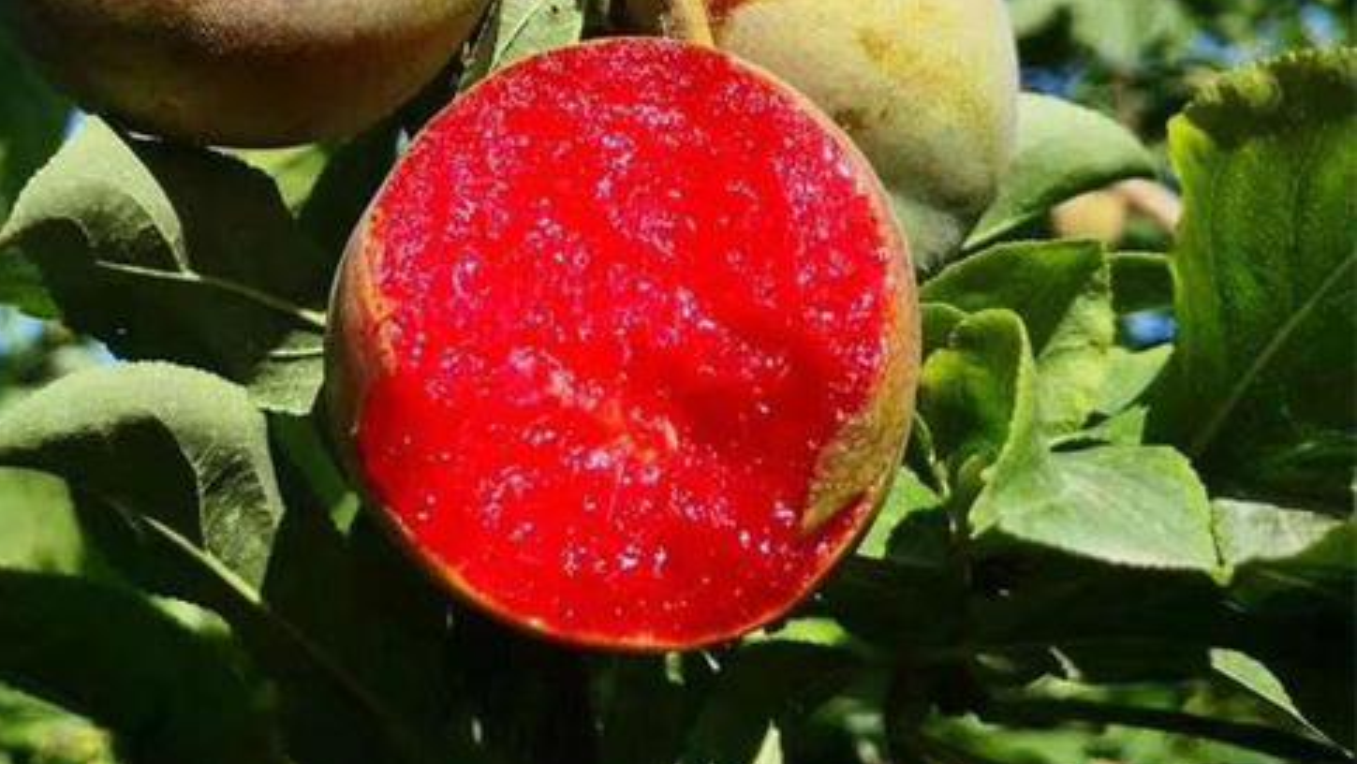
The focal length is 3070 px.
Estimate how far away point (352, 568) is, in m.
0.335
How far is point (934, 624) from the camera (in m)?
0.314
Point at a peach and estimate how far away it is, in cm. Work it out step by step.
Position in the image: (625, 346)
Opposite edges: (613, 644), (641, 43)
Apparent size = sqrt((641 - 613)^2 + (644 - 43)^2) = 602 px
Physical size ≈ 5.8 cm
Distance = focal length * physical size / apparent size = 3070 * 5.8 / 602 = 29.6 cm
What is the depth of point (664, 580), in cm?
29.1
